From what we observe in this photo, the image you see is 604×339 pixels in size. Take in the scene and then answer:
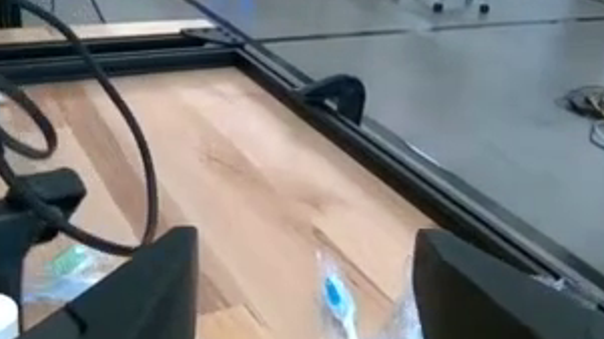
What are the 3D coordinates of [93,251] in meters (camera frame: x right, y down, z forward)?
(-0.133, 0.052, 0.407)

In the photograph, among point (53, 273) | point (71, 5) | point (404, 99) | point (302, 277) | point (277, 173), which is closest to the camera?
point (53, 273)

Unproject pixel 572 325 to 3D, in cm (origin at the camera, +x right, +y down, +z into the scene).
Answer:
(2.9, 1.7, 7.4)

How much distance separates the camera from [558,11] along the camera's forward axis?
5.011m

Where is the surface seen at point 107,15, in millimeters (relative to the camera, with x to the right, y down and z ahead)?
(-1070, -847, 3460)

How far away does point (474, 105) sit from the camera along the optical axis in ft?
10.361

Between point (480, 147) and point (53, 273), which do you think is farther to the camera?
point (480, 147)

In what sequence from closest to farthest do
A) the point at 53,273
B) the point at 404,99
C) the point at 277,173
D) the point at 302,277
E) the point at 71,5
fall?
the point at 53,273 < the point at 302,277 < the point at 277,173 < the point at 404,99 < the point at 71,5

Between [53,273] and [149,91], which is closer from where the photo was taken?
[53,273]

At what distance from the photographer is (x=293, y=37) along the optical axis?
3629 mm

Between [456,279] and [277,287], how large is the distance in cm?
34.4

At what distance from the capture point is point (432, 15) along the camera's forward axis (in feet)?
14.581

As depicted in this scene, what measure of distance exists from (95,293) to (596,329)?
0.057m

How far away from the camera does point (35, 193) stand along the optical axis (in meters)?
0.314

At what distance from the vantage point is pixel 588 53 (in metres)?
4.121

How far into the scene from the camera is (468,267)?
0.297 ft

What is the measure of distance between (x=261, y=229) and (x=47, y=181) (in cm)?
19.0

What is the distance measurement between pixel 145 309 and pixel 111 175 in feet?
1.511

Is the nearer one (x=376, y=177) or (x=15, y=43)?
(x=376, y=177)

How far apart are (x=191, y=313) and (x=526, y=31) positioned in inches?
183.67

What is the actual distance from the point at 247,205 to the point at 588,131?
2.877 m

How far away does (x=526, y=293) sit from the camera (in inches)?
3.26

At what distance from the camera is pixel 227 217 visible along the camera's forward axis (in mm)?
489
